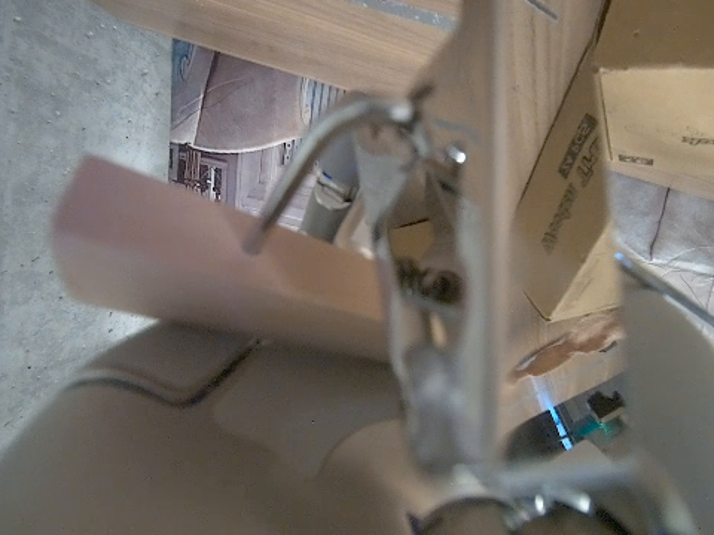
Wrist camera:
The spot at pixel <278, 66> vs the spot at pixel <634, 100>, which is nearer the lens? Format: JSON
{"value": "spot at pixel <634, 100>"}
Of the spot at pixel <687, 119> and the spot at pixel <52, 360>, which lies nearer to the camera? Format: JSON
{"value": "spot at pixel <687, 119>"}
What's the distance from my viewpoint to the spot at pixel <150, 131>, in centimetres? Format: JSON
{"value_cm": 68.2}
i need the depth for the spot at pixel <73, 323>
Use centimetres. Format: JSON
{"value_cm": 63.6}
